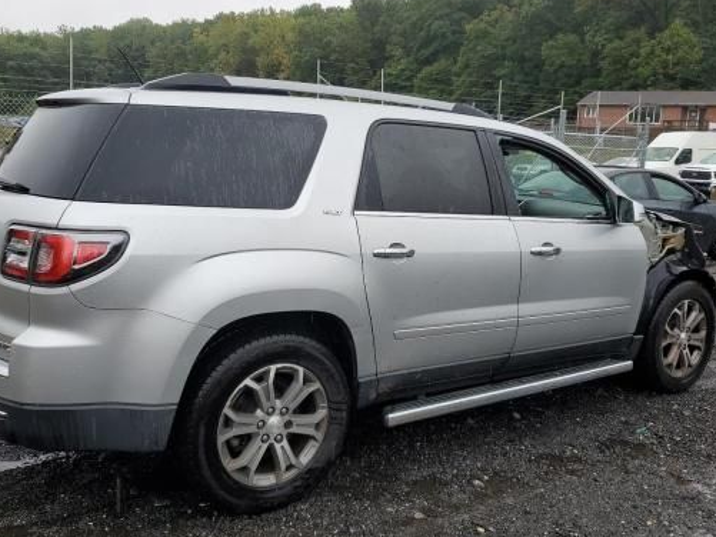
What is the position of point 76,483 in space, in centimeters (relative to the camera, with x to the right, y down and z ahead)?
(-131, 100, 335)

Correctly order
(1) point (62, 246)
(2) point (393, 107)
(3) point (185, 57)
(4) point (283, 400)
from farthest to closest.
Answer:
(3) point (185, 57) → (2) point (393, 107) → (4) point (283, 400) → (1) point (62, 246)

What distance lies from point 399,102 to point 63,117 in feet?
5.45

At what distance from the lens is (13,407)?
2.66m

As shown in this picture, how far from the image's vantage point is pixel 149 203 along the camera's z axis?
109 inches

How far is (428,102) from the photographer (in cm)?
391

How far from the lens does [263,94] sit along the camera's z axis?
330cm

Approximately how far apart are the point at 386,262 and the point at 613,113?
216ft

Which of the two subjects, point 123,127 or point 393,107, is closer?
point 123,127

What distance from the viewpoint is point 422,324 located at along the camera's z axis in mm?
3429

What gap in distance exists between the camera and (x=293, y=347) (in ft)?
9.96

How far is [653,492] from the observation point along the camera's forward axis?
351cm

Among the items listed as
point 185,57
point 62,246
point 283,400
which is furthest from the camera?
point 185,57

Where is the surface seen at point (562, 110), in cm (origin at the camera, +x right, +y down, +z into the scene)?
(446, -345, 1571)

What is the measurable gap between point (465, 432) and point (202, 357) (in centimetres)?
187

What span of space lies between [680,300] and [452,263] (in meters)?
2.11

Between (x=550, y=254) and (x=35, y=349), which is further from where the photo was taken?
(x=550, y=254)

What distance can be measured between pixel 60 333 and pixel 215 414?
2.22 feet

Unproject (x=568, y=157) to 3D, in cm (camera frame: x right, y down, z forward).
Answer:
(125, -66, 427)

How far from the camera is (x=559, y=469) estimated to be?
3.73 metres

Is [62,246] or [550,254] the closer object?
[62,246]

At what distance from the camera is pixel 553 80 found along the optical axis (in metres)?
76.7

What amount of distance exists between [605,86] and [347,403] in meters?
75.5
